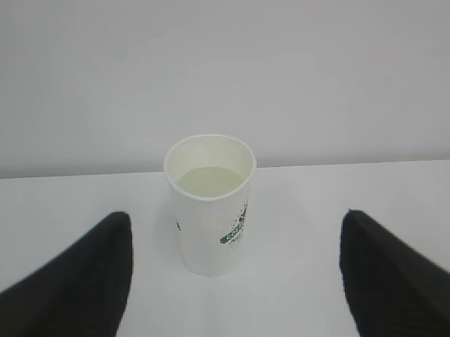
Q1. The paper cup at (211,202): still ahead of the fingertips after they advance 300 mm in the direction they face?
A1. no

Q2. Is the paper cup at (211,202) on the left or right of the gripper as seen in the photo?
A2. left

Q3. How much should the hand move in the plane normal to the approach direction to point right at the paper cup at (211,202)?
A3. left: 17 mm, down: 81 mm

